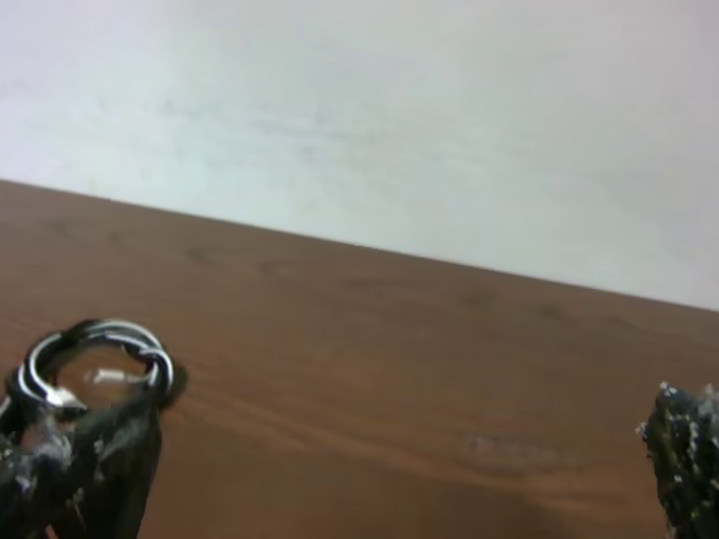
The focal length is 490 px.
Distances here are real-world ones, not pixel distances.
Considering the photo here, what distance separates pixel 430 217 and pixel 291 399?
0.318m

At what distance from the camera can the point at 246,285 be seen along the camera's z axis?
54.0 cm

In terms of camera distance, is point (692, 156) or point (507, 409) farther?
point (692, 156)

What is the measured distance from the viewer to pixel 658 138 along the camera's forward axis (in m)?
0.511

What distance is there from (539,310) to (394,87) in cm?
30.7

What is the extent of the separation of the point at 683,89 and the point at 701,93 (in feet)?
0.063

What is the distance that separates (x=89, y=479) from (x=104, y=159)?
2.359 ft

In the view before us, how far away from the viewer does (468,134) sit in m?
0.565

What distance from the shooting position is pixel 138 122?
0.659 m

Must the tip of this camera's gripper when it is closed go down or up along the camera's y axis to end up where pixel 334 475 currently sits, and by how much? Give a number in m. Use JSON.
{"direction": "down", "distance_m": 0.105}

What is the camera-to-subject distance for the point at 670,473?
8.4 centimetres

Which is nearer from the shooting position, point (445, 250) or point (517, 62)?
point (517, 62)

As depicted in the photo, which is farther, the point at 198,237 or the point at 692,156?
the point at 198,237

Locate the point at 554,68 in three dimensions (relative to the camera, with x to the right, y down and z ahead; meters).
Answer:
(0.213, -0.219, 0.511)

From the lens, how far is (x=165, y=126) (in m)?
0.653

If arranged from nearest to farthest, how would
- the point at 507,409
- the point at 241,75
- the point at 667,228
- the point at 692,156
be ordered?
the point at 507,409, the point at 692,156, the point at 667,228, the point at 241,75

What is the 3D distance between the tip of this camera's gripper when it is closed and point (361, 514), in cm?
24.5

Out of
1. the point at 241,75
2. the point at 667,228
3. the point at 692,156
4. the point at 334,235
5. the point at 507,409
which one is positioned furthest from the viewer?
the point at 334,235

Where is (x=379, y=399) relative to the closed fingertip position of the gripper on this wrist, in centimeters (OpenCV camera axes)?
(1.1, 7.2, 30.4)

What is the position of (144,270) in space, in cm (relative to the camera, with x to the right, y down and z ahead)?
(-23.6, 0.1, 55.5)

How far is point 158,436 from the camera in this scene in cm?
9.9

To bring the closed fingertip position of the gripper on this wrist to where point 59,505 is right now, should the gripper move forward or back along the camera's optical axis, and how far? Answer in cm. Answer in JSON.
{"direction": "back", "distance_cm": 2.3}

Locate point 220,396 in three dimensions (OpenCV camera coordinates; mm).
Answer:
(-108, 100, 391)

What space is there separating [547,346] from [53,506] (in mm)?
469

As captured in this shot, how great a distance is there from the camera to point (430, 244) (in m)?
0.636

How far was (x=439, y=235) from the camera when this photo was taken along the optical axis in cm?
62.6

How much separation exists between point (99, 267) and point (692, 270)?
2.264 ft
